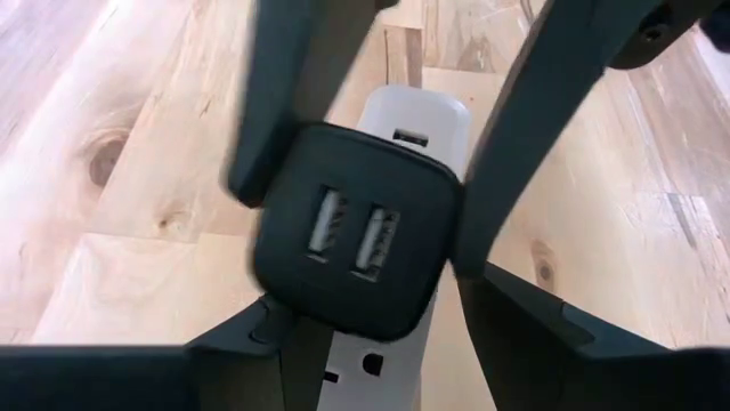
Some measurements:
* **gripper-frame up/down to the white power strip:** Up: 4.0 cm.
* **hand lateral shift for the white power strip:** Right: 0.8 cm.
